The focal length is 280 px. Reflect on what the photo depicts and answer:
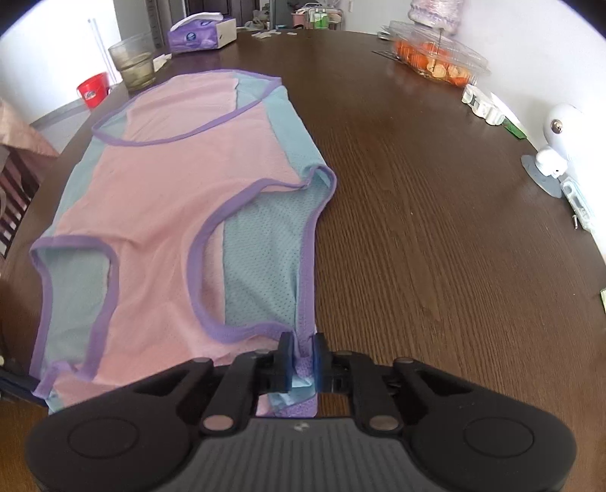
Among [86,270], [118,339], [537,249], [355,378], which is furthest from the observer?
[537,249]

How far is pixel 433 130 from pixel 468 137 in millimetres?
58

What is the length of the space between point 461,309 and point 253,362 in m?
0.168

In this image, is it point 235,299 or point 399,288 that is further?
point 399,288

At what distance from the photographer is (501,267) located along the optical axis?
0.681 ft

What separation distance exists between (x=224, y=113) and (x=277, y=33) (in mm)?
491

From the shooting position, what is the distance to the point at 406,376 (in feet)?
0.256

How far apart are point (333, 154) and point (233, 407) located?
0.259m

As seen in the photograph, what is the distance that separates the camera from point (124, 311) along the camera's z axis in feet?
0.539

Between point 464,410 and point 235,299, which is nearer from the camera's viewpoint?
point 464,410

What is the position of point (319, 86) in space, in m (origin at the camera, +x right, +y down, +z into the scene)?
(0.025, -0.278, 0.349)

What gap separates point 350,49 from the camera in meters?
0.468

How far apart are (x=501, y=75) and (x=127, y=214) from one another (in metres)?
0.691

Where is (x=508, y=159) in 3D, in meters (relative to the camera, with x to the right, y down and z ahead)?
(0.292, -0.164, 0.296)

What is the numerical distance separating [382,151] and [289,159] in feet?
0.334

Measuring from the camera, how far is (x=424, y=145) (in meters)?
0.285

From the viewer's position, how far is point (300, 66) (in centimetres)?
39.3

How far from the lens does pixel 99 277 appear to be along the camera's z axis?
180 millimetres

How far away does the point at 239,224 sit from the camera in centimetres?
20.8

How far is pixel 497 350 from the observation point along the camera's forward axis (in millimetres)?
172

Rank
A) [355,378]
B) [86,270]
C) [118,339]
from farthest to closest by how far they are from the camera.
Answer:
1. [86,270]
2. [118,339]
3. [355,378]

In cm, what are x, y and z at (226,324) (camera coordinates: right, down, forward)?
(-4.6, 3.0, 16.3)

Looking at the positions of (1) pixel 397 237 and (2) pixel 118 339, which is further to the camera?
(1) pixel 397 237
